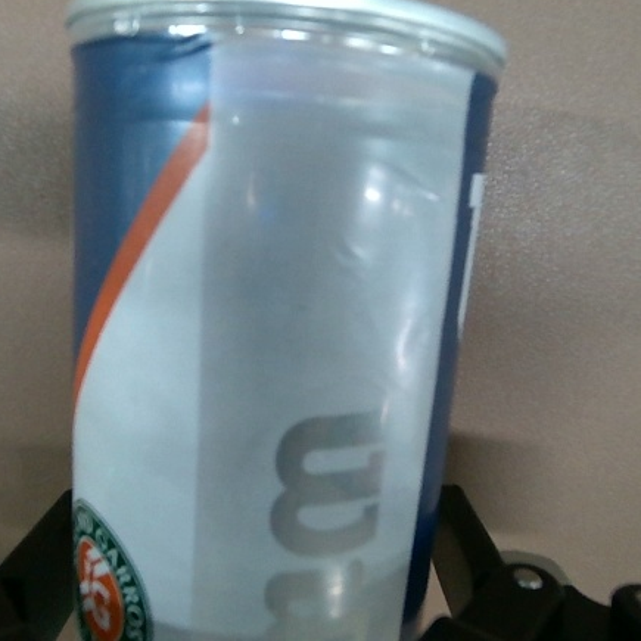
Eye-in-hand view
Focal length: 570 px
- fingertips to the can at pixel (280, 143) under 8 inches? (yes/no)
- Yes
